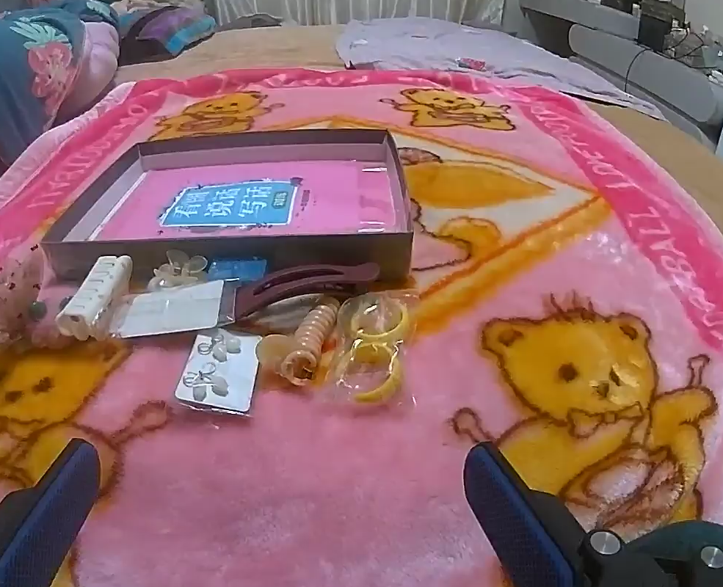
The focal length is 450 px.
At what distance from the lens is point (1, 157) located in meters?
0.49

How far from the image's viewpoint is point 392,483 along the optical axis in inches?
8.27

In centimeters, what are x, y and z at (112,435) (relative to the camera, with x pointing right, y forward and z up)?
(-13.4, 21.1, -7.8)

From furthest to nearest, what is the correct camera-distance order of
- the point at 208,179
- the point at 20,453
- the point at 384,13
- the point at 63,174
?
the point at 384,13 → the point at 63,174 → the point at 208,179 → the point at 20,453

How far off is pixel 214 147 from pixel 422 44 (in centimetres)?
93.4

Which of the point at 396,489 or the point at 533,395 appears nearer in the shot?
the point at 396,489

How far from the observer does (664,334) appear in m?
0.30

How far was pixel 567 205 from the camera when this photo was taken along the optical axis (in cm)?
44.3

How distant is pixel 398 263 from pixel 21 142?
0.60m

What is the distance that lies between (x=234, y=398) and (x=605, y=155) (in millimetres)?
603

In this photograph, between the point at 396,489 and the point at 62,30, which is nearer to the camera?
the point at 396,489

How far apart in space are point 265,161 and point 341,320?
291 millimetres

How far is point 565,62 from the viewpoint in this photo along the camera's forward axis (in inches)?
45.25

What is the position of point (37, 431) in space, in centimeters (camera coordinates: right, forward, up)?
(-18.9, 20.6, -8.1)

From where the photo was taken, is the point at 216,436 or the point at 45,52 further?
the point at 45,52

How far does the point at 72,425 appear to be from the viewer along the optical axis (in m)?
0.21

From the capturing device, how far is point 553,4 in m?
2.15

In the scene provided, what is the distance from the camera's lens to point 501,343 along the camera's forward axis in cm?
28.4

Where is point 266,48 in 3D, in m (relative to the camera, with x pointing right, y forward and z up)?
(-0.249, 1.163, 0.723)

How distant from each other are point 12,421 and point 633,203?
2.062 ft

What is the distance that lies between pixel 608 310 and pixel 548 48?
291.8 cm

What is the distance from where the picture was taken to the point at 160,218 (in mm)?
397

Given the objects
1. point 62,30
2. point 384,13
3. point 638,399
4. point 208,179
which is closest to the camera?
point 638,399
